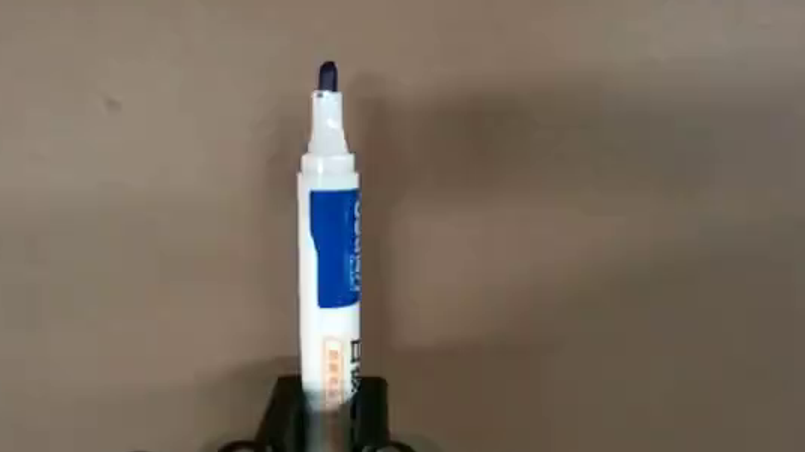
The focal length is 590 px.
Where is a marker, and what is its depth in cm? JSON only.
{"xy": [329, 271], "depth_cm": 13.2}
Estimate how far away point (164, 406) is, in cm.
17.3
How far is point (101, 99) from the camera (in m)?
0.16
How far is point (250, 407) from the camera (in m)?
0.17
